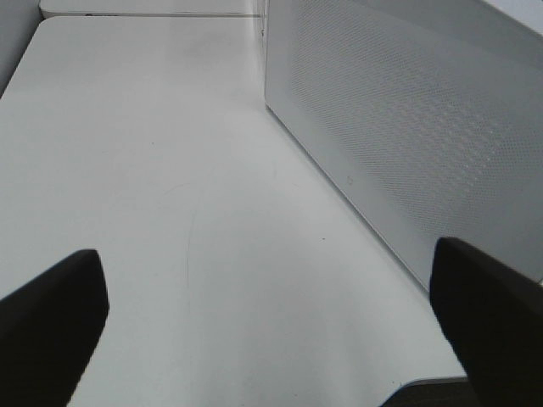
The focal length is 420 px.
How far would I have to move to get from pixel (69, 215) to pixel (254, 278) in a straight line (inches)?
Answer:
7.7 inches
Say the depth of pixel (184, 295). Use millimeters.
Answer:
364 millimeters
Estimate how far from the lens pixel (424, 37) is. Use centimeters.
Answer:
27.6 centimeters
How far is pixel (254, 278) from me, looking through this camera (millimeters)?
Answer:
377 millimeters
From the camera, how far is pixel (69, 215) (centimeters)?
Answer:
41.5 centimeters
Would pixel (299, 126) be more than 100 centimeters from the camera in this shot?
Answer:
nope
